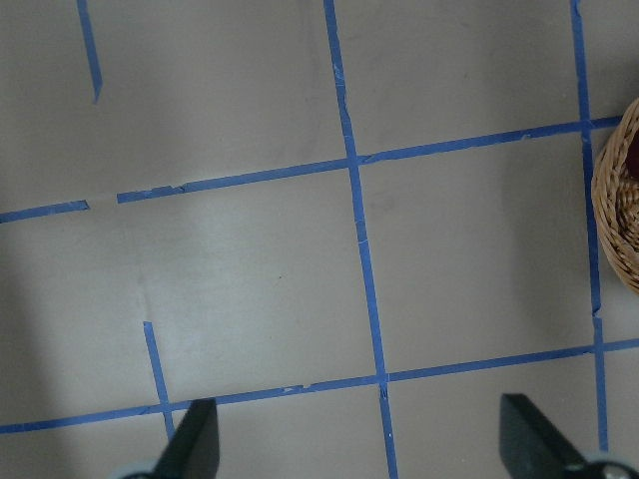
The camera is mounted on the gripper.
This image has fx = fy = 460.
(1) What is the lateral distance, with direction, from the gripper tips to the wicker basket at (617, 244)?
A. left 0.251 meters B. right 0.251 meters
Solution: B.
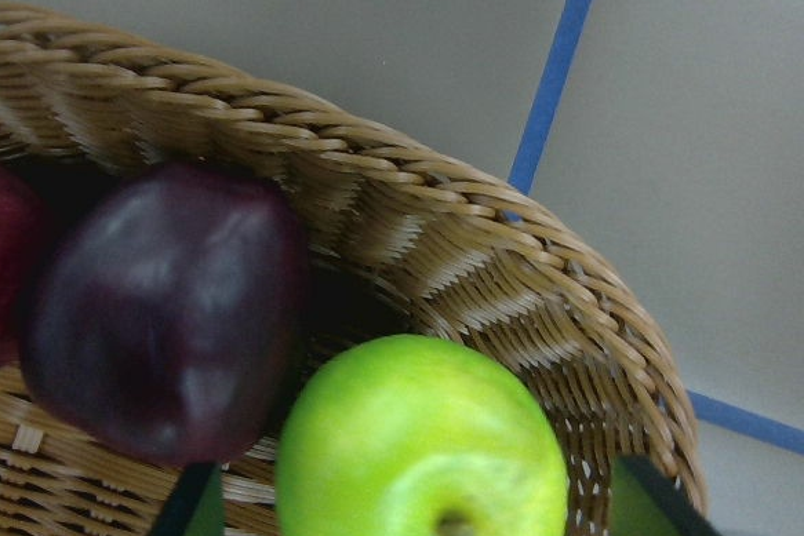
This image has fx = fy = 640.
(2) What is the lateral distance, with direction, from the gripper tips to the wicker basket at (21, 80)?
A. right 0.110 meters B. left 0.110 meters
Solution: B.
